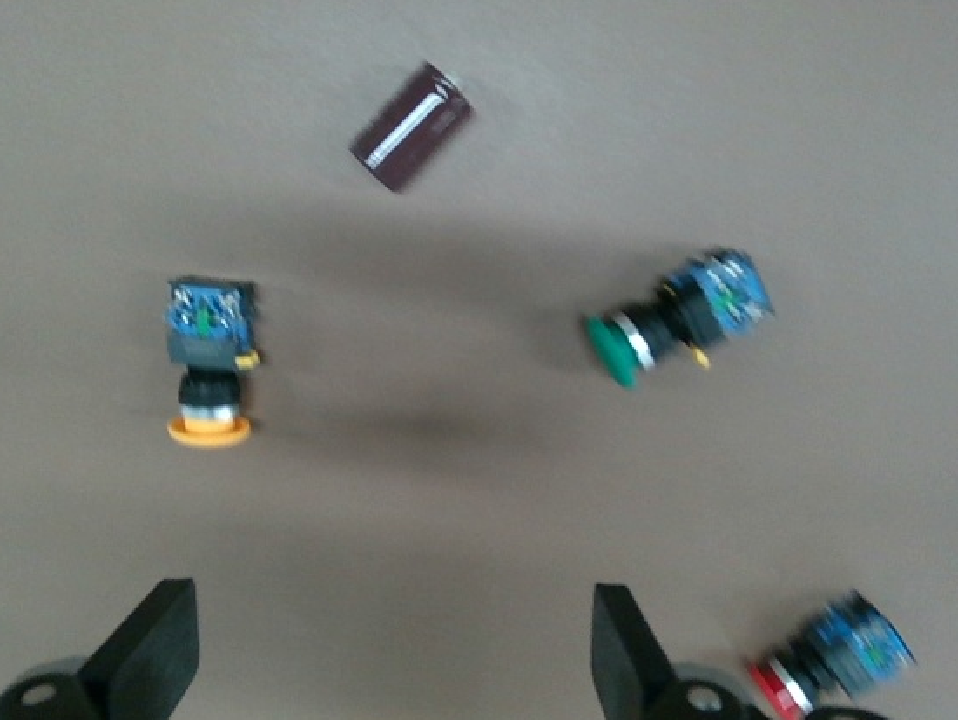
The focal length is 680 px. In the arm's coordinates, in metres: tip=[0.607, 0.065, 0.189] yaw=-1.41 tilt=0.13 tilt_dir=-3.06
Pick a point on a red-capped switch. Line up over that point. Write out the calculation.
Red-capped switch: at (831, 663)
Spot straight below the gripper: (424, 380)
Error right in the image ≈ 0.220 m
Error up in the image ≈ -0.155 m
Image right, in the arm's axes = (cos(yaw), sin(yaw)) = (cos(-1.41), sin(-1.41)) = (0.160, -0.987)
Image up, in the arm's axes = (-sin(yaw), cos(yaw)) = (0.987, 0.160)
Move = error right · image right + error up · image up = 0.220 · (0.160, -0.987) + (-0.155) · (0.987, 0.160) = (-0.118, -0.242) m
New position = tip + move = (0.607, 0.065) + (-0.118, -0.242) = (0.489, -0.177) m
Length of the move = √((-0.118)² + (-0.242)²) = 0.269 m
Lined up already (within 0.02 m)? 0.269 ≥ 0.02, so no
